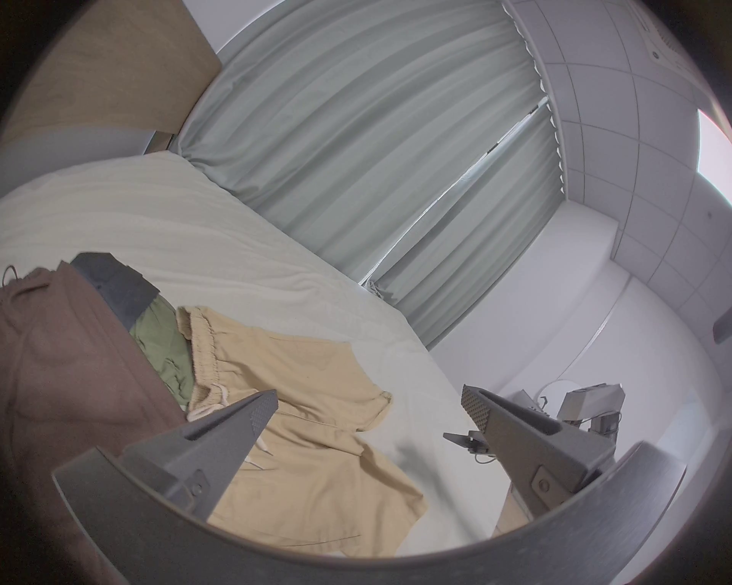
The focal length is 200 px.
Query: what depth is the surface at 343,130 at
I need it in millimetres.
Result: 861 mm
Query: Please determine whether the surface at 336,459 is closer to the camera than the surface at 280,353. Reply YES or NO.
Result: YES
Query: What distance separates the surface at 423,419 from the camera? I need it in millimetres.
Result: 570 mm
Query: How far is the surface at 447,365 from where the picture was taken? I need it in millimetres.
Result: 2079 mm
